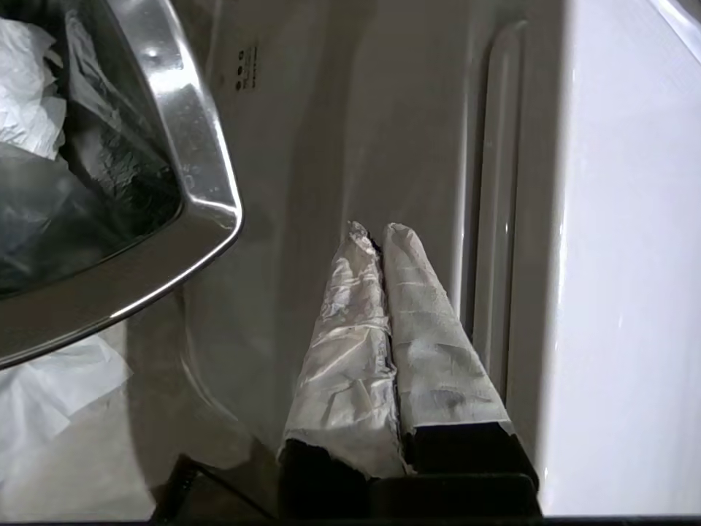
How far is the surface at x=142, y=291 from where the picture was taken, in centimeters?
It's roughly 24.6 cm from the lens.

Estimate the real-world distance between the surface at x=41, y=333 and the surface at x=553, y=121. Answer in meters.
It comes to 0.246 m.

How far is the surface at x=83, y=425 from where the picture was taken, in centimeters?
Somewhere near 50.4 cm.

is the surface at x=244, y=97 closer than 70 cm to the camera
yes

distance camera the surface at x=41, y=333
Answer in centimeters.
That's 22.0 cm.

